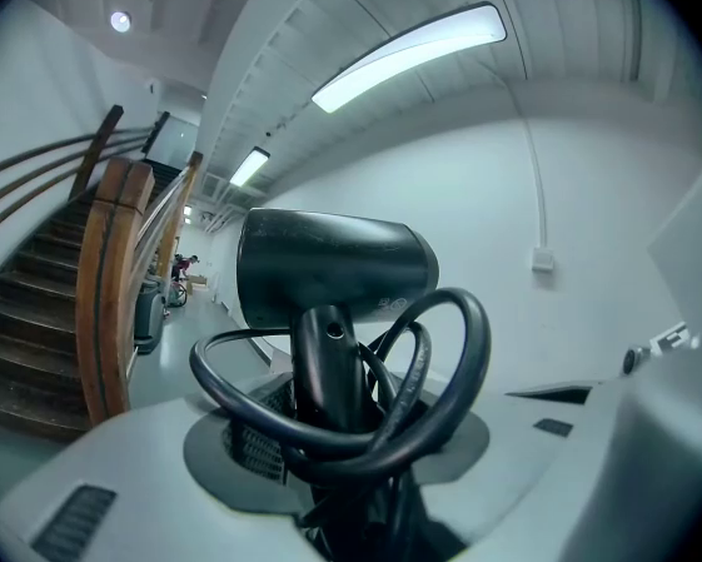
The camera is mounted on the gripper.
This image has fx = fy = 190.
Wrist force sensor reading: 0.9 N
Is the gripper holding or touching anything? I can't tell for sure, though a black hair dryer with a looped cord is right in front of the camera.
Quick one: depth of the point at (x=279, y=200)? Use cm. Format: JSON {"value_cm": 275.6}
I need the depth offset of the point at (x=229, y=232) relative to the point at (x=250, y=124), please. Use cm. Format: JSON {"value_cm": 280.6}
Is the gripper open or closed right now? It's hard to tell, because the gripper's jaws can't be made out clearly in this view.
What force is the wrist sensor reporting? 0.9 N
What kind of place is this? A white-walled indoor hallway beside a staircase
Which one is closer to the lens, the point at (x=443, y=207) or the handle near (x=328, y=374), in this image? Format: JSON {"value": "handle near (x=328, y=374)"}
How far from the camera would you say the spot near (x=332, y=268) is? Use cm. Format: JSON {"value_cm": 10.1}
